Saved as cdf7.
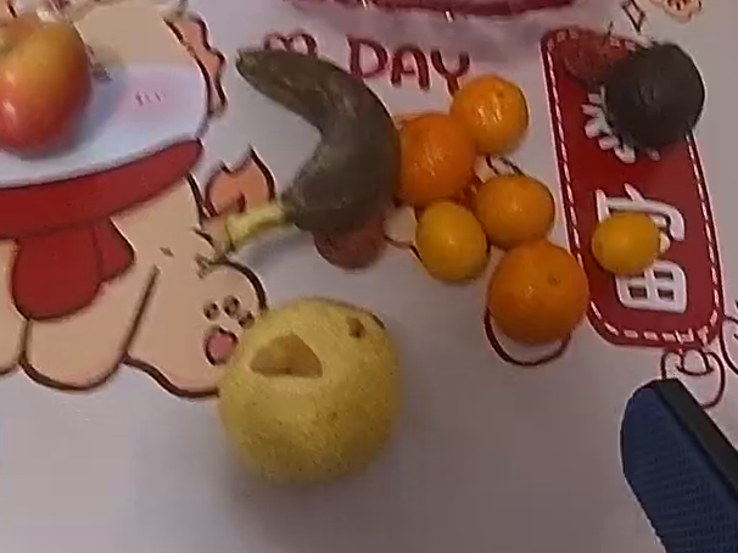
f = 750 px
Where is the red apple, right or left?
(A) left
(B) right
(A)
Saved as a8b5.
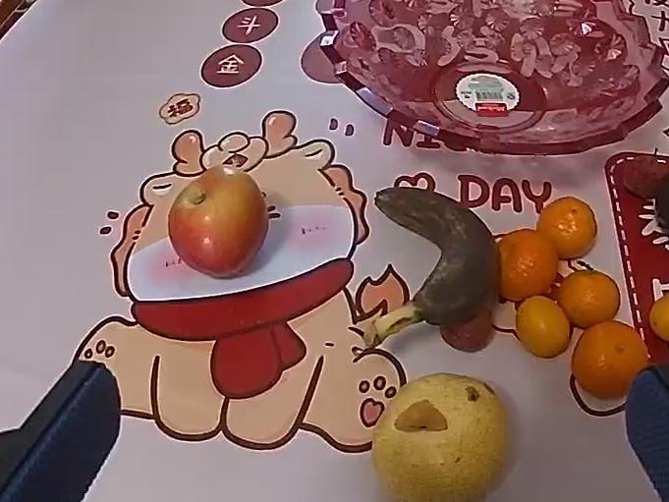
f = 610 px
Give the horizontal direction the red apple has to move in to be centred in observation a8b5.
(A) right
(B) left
(A)
